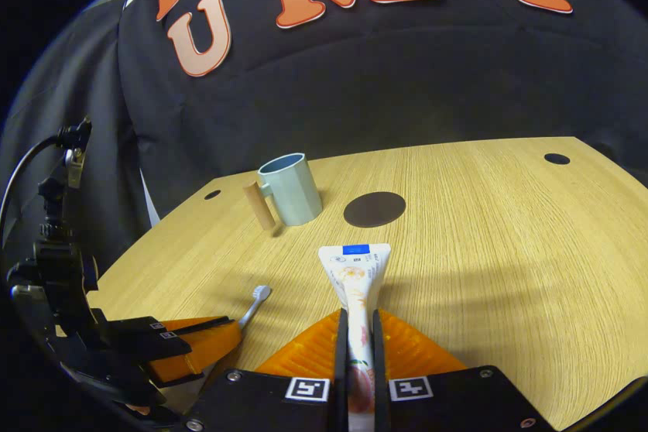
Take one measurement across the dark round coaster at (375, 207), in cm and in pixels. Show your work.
Physical size ≈ 8.8 cm
Edges: (344, 209), (404, 209)
Size in the image = 404 - 344 = 60 px
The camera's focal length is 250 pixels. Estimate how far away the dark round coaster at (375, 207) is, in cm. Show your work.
Distance from the camera = focal length * physical size / size in the image = 250 * 8.8 / 60 = 36.7 cm
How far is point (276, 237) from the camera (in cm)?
34.9
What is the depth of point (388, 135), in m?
0.531
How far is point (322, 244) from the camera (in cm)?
30.9
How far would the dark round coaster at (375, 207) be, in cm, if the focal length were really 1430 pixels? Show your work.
Distance from the camera = focal length * physical size / size in the image = 1430 * 8.8 / 60 = 209.7 cm
